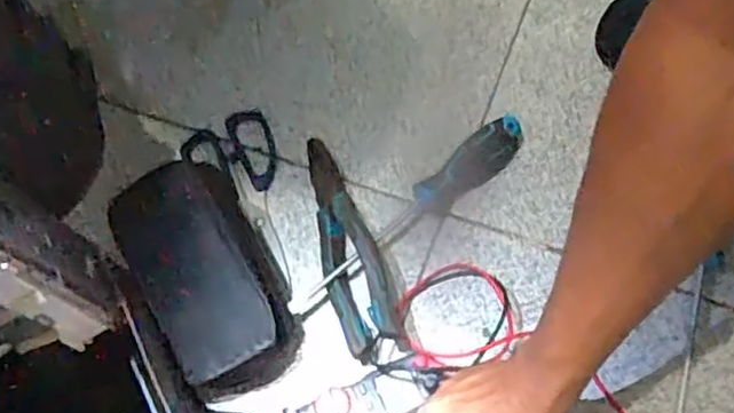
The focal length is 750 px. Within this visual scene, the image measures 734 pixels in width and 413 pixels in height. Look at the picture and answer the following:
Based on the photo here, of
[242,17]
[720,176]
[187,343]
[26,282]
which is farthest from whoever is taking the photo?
[242,17]

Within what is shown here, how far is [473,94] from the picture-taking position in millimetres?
694

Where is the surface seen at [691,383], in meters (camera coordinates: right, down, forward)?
(0.256, 0.140, 0.579)

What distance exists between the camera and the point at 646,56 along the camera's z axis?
0.361 meters

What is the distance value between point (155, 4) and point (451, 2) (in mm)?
303

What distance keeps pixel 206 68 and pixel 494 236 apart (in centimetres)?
32.5

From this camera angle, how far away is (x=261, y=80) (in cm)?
72.3

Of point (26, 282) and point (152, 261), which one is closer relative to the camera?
point (26, 282)

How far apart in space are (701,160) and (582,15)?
1.293ft

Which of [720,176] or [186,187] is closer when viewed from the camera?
[720,176]

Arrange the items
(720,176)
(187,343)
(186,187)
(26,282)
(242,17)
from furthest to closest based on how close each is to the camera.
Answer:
(242,17), (186,187), (187,343), (26,282), (720,176)

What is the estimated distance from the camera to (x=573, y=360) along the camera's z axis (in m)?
0.443

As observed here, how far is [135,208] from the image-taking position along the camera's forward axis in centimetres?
64.0

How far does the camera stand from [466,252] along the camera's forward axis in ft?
2.100

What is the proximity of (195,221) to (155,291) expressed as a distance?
72 mm

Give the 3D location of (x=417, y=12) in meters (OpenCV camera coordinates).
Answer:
(0.050, -0.191, 0.737)

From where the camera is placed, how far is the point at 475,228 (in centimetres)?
64.8

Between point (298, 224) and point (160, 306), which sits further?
point (298, 224)

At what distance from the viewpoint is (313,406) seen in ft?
1.913

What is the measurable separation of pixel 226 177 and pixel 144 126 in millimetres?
100

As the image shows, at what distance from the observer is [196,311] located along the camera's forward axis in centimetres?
60.9

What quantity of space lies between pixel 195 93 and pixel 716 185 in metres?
0.501

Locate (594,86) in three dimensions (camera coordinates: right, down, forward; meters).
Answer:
(0.211, -0.111, 0.684)
